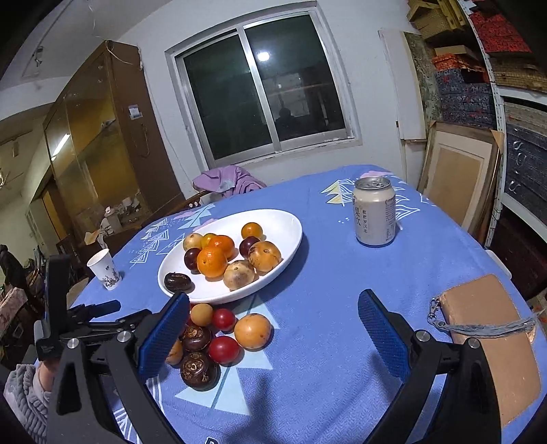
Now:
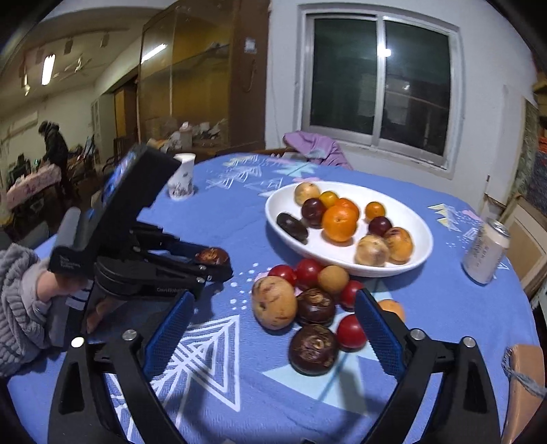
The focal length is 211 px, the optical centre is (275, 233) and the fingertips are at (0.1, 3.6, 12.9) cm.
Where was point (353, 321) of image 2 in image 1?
[218, 342]
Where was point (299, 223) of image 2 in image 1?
[181, 277]
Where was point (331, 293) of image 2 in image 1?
[202, 326]
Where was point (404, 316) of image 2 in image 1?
[259, 325]
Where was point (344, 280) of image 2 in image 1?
[208, 313]
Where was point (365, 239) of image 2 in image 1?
[228, 269]
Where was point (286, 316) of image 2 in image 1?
[174, 353]
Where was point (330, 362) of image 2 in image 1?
[206, 378]
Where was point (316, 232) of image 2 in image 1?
[200, 276]
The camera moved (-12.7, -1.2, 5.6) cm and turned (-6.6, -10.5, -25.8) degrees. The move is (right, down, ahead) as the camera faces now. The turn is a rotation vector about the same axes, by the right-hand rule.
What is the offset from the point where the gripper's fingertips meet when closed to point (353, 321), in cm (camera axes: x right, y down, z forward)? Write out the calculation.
Match in image 1: (218, 342)
Lens distortion: too large to triangulate
Estimated depth ~ 15.3 cm
Right of the camera ~ 6.4 cm
Down from the camera ~ 7.2 cm
From the fingertips = (right, down, depth) - fingertips = (6.4, 7.2, 15.3) - (0.1, 3.6, 12.9) = (6.3, 3.6, 2.4) cm
Would the fingertips close on that exact spot? no
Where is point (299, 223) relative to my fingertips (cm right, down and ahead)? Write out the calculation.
Match in image 1: (181, 277)
Lens distortion: too large to triangulate
Estimated depth ~ 25.6 cm
Right of the camera = (x - centre x) * depth / focal length = (299 - 275) * 25.6 / 211 = 2.9 cm
Down from the camera = (y - centre y) * depth / focal length = (223 - 233) * 25.6 / 211 = -1.2 cm
From the fingertips = (right, down, depth) - fingertips = (2.9, -1.2, 25.6) - (0.1, 3.6, 12.9) = (2.8, -4.8, 12.7) cm
Would the fingertips close on that exact spot? no
